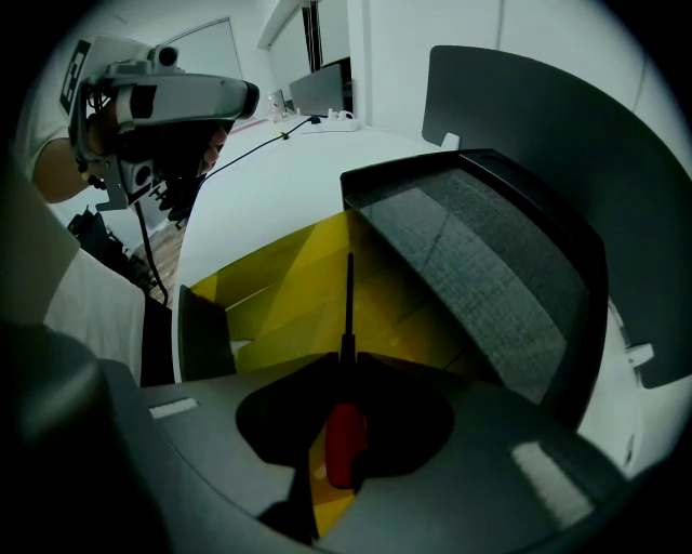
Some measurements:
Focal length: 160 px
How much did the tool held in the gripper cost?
I can't tell its price from the photo.
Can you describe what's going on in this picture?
A gripper in the foreground holds a screwdriver with a red handle and a dark shaft, above a shiny yellow surface beside a black-framed grey panel. On the left, someone in light clothing holds a handheld device with a cable hanging from it. A white table stretches back towards a dark screen and some small items.
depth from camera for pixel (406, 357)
0.111 m.
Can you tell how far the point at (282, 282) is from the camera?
0.152 m.
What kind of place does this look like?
It looks like an indoor workspace with a long white table and pale walls.
